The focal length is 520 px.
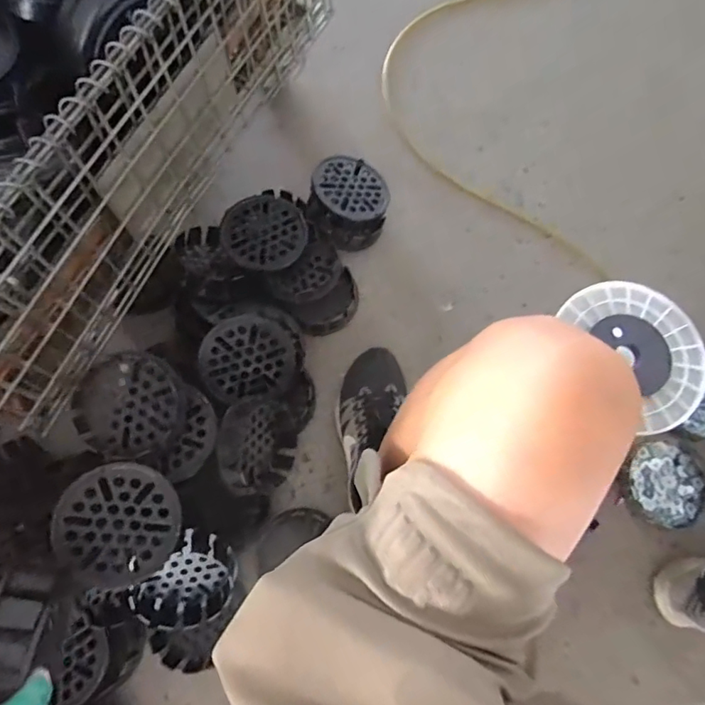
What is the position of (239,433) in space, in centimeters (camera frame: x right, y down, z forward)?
(-15.1, 10.9, 69.7)

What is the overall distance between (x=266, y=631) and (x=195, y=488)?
47.2cm

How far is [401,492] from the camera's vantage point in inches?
13.96

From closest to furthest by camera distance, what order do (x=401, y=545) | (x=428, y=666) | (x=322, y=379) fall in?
1. (x=428, y=666)
2. (x=401, y=545)
3. (x=322, y=379)

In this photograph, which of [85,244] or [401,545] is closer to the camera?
[401,545]

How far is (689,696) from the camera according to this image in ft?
2.35

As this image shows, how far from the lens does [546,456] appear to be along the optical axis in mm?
323

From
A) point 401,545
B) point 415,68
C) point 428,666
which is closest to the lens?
point 428,666

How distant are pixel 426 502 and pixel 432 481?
0.01 m

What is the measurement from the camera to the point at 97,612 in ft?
2.19

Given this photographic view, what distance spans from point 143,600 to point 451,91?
109.0cm

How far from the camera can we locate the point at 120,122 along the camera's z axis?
1.818ft

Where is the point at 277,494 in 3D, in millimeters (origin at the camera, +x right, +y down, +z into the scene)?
(-113, 215, 787)

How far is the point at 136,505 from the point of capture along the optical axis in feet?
2.00

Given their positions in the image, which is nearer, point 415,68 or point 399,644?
point 399,644

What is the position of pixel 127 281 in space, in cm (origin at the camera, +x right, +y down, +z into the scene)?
(-29.5, -9.3, 68.1)

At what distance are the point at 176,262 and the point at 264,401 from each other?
0.830 ft

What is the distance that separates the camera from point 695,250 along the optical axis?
3.236ft

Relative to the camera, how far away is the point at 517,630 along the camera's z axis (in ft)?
1.08

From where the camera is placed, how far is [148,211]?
2.166 feet

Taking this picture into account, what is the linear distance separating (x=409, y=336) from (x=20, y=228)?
0.55 metres

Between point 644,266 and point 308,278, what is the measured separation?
76.0cm
